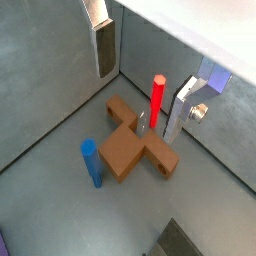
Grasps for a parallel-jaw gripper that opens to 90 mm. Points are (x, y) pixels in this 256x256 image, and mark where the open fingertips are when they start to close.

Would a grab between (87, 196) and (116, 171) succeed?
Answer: No

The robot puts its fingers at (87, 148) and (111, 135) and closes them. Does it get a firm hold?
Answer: No

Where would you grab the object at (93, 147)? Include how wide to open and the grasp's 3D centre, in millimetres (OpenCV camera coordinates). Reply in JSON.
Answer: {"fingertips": [[78, 167], [105, 154]], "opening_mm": 43, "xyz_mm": [-51, 37, 244]}

